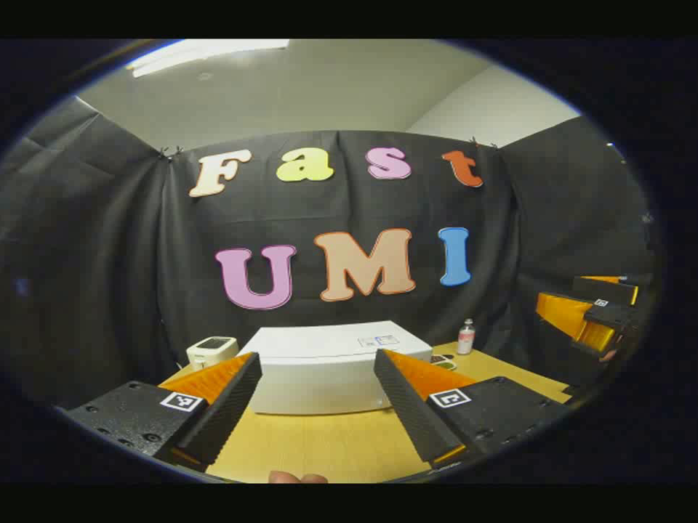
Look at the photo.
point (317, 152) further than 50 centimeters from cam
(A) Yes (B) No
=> (A)
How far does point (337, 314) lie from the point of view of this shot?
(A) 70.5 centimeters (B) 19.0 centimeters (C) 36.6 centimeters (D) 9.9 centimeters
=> (A)
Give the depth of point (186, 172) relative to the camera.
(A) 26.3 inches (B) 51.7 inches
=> (A)
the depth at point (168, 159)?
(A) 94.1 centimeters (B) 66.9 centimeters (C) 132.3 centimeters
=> (B)
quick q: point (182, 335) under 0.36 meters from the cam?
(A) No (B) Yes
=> (A)
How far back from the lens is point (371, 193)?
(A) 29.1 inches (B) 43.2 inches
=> (A)
